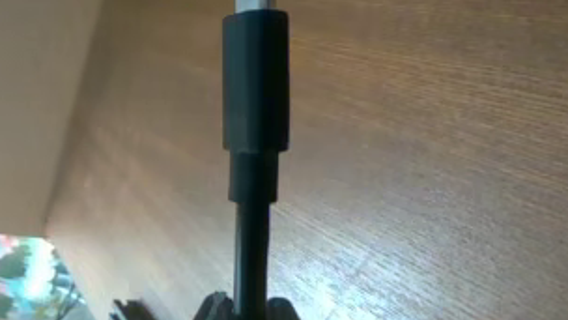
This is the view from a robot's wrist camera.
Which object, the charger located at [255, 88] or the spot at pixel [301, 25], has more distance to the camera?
the spot at pixel [301, 25]
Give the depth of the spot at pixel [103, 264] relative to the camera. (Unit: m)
about 0.651 m
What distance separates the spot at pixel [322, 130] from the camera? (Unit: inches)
about 15.3 in
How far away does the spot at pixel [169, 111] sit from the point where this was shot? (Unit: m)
about 0.581 m
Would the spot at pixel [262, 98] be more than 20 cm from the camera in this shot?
no
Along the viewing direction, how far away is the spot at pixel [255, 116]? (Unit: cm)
about 8.7 cm
